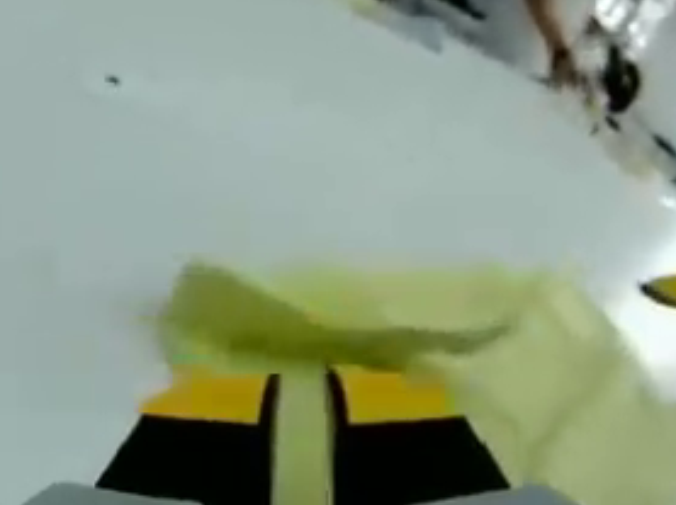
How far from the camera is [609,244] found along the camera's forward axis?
58.0cm

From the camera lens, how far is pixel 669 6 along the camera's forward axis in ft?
13.220

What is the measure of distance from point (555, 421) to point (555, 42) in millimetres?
1442

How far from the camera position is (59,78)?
0.260m

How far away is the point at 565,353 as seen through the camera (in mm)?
325

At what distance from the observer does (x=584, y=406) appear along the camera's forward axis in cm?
28.9

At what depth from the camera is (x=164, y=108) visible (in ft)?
0.981

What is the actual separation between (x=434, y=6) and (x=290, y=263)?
2588 mm

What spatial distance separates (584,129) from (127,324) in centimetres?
132.8

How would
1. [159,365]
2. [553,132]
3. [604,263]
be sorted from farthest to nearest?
1. [553,132]
2. [604,263]
3. [159,365]

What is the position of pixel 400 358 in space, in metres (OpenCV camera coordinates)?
(0.028, 0.049, 0.233)

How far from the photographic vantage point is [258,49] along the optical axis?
0.455m

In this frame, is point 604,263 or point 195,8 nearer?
point 195,8

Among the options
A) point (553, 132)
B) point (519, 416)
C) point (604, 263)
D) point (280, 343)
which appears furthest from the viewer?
point (553, 132)

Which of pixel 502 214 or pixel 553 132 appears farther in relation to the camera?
pixel 553 132

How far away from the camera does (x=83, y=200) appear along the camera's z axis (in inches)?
8.32

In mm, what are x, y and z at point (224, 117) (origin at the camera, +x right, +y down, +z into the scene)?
(-75, -88, 329)

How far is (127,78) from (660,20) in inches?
224.96

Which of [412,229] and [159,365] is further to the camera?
[412,229]

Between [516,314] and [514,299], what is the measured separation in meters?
0.015

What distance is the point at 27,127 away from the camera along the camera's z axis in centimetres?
21.9

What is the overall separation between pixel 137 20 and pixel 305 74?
0.551 ft

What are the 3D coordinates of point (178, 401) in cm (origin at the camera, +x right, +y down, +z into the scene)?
(-3.0, 3.1, 9.7)
